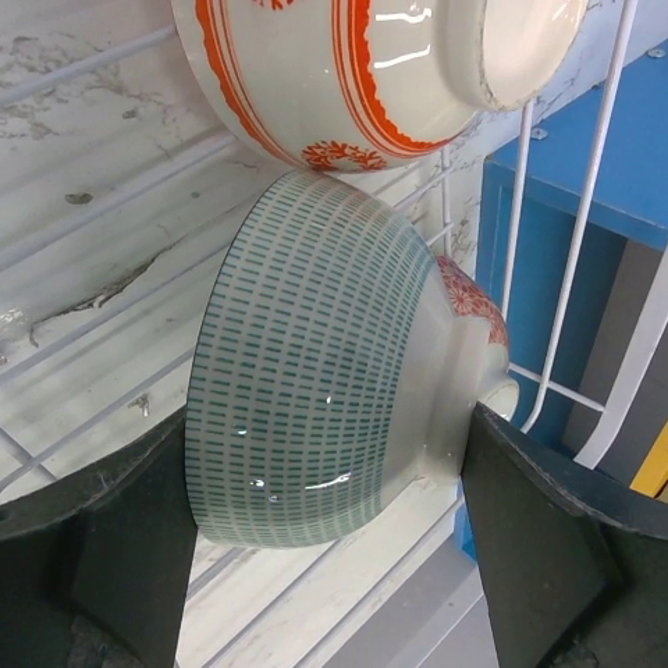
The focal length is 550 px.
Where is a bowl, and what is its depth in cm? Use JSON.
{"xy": [329, 84], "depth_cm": 11.9}
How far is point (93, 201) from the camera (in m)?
0.158
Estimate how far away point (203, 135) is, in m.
0.171
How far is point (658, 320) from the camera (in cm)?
21.5
